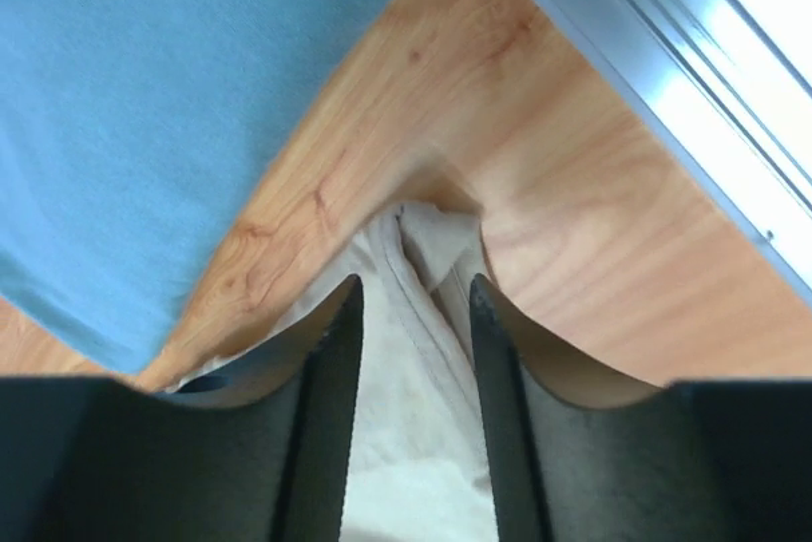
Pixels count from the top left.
### Which side of the aluminium rail at (696, 60) do I put my fingers on to slide it farther from the gripper, left or right, in the camera view?
left

### Once the photo is flipped top to bottom, which side of the frame holds the aluminium rail at (696, 60), left or right?
right

